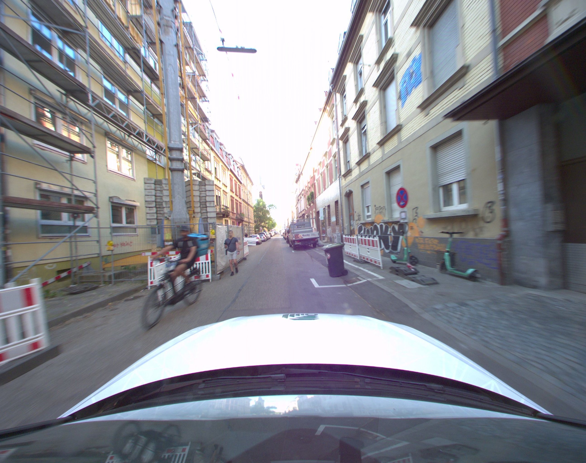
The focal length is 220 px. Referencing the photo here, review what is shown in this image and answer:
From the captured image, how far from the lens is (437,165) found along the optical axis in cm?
686

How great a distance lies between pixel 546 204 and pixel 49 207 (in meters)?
11.5

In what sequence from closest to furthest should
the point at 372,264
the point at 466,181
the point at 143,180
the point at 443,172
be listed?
the point at 466,181 → the point at 443,172 → the point at 372,264 → the point at 143,180

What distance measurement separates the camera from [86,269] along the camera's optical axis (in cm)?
801

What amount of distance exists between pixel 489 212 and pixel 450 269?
5.24 feet

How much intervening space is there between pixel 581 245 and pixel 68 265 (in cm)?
1316

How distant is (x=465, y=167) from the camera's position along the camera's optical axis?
560cm

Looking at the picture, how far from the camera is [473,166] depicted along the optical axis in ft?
17.7

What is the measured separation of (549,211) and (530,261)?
3.20ft

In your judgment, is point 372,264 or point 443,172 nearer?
point 443,172

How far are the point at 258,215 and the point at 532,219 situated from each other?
71.2m

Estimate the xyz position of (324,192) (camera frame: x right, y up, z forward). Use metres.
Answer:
(2.82, 3.93, 22.92)

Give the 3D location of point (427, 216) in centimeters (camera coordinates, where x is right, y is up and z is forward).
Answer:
(412, 43, 695)

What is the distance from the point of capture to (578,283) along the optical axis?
3.82 metres

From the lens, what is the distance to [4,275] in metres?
5.53

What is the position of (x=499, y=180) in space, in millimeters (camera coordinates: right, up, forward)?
(4312, 1051, 4668)

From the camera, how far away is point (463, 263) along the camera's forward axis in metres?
5.66

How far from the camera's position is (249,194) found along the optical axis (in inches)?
2141

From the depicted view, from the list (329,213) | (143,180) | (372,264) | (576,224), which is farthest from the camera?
(329,213)

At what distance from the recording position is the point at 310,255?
13.5m

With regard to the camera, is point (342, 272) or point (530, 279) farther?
point (342, 272)

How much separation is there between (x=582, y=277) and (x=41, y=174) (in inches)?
523

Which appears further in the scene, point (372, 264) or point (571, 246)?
point (372, 264)
